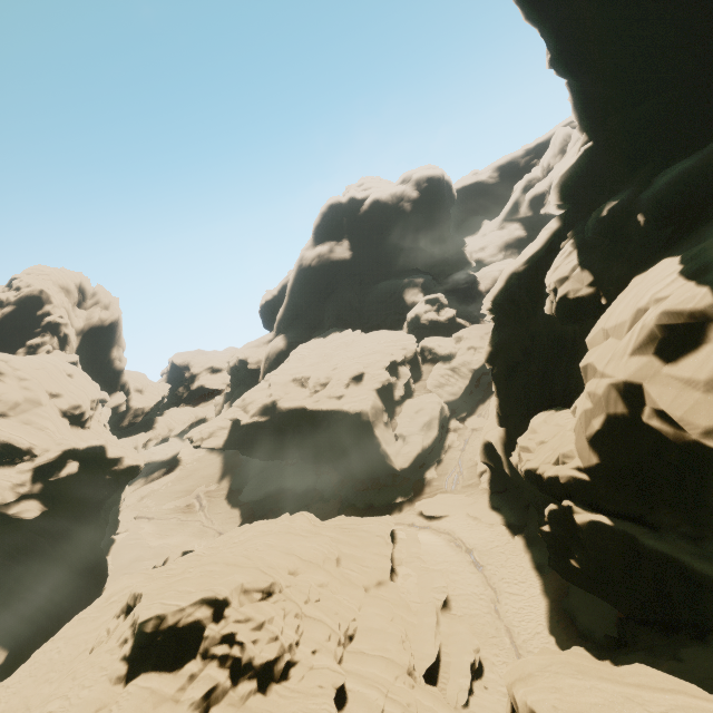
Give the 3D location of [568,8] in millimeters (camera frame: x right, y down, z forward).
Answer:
(10604, -17395, 17812)

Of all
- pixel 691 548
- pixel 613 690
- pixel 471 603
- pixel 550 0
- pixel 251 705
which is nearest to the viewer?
pixel 613 690

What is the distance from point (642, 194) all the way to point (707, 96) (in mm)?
4599

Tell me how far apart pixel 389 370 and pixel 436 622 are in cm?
3148

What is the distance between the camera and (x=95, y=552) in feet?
136

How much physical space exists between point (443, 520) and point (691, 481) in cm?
2510

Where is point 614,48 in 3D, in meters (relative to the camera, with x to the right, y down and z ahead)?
(12.46, -14.88, 17.22)

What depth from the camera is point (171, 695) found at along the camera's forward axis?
13.4 m

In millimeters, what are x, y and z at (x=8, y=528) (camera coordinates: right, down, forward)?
(-36530, 18060, 37406)

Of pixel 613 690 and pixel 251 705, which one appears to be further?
pixel 251 705

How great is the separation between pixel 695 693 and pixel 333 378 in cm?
4394

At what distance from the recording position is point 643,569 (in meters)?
13.2

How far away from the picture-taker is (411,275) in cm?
7556

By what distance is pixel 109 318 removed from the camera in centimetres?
7700

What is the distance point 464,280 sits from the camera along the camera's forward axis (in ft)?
240

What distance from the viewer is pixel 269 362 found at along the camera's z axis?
3017 inches

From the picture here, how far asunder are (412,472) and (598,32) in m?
37.0

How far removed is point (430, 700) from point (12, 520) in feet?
140

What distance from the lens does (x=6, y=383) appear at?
45.0 meters

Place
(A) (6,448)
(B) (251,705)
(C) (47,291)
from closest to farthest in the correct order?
(B) (251,705), (A) (6,448), (C) (47,291)

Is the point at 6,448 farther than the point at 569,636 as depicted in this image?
Yes

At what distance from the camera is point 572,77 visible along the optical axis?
63.6 feet
